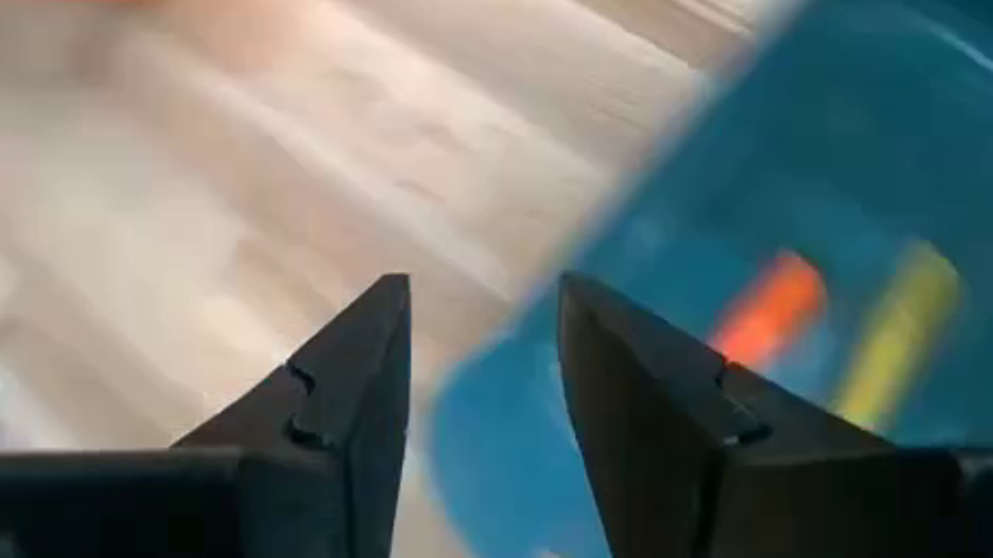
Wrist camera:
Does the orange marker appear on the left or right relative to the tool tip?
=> right
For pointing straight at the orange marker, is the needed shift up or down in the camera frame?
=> down
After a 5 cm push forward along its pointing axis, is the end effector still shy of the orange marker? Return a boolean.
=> true
